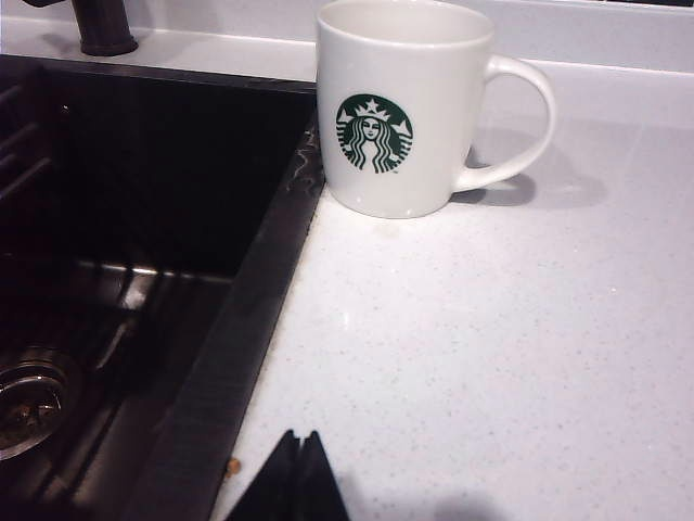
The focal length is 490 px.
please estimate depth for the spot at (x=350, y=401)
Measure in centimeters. 17.9 cm
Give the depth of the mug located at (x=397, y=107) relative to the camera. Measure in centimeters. 22.4 cm
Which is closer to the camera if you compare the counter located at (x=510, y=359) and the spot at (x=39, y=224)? the counter located at (x=510, y=359)
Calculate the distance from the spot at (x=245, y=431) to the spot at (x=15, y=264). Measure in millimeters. 477 mm
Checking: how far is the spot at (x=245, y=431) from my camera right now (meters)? 0.168 m
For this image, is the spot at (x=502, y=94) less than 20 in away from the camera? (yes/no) yes
